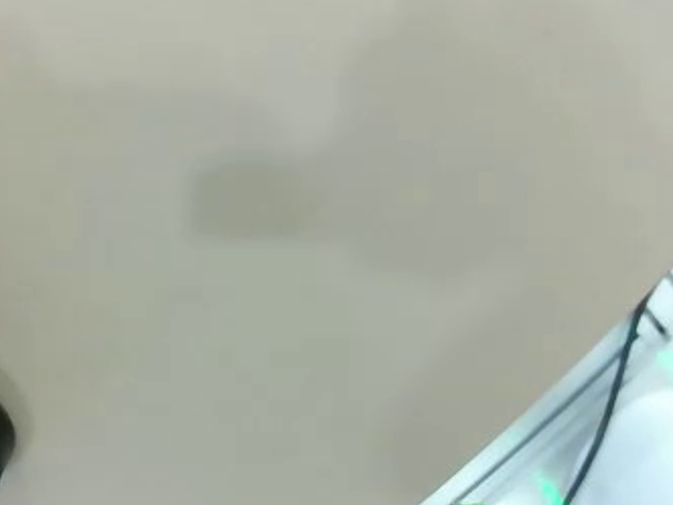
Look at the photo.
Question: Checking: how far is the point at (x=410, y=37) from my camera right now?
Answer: 324 millimetres.

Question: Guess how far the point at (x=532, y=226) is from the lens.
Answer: 346 millimetres.

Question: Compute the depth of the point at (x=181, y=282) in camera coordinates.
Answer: 340 millimetres.

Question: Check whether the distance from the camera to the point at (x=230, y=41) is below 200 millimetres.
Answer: No.

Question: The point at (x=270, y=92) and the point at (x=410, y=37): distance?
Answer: 68 millimetres.

